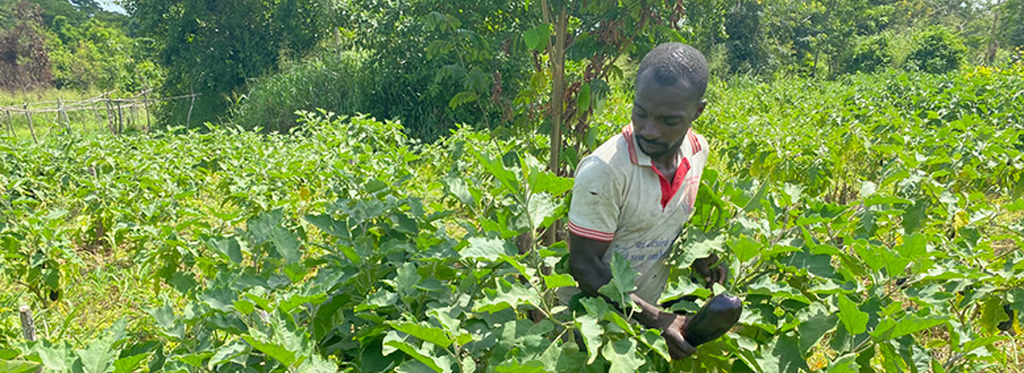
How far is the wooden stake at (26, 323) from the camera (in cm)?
212.3
